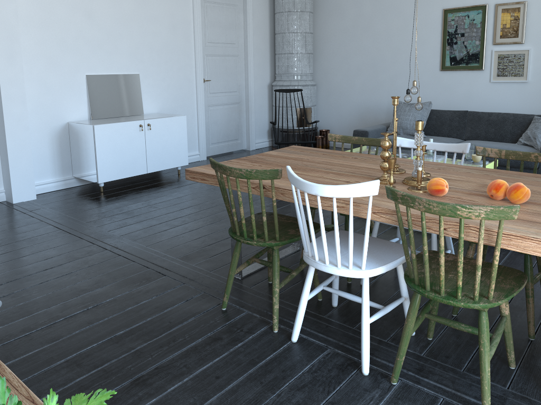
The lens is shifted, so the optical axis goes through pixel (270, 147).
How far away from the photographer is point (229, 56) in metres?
6.95

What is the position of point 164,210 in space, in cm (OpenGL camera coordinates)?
(-98, -59, -428)

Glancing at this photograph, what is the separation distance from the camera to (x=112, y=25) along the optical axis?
5401mm

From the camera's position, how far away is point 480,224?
156cm

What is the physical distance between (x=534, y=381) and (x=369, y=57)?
5621 mm

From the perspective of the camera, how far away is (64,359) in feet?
6.84

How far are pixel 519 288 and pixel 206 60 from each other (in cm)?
549

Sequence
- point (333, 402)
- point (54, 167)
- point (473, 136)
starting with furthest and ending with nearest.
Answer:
point (473, 136) > point (54, 167) > point (333, 402)

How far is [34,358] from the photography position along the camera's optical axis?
2.10 metres

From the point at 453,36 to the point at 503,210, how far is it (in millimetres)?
5224

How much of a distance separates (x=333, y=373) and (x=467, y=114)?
4664 millimetres

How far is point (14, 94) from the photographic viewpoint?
4473 millimetres

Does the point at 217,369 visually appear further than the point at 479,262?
Yes

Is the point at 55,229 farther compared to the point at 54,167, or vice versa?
the point at 54,167

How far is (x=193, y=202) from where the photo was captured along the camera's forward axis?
4.52 m

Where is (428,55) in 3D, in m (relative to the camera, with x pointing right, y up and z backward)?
(2.18, 1.27, -6.42)

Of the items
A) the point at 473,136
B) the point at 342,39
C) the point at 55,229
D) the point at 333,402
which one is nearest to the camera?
the point at 333,402

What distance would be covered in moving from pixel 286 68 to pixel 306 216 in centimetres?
370

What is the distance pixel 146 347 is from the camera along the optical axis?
217 cm

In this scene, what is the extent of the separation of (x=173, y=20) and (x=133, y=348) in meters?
4.71

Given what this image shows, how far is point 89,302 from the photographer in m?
2.58

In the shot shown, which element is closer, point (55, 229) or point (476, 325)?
point (476, 325)

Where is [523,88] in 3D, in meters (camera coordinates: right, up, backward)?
(3.11, 0.72, -5.72)
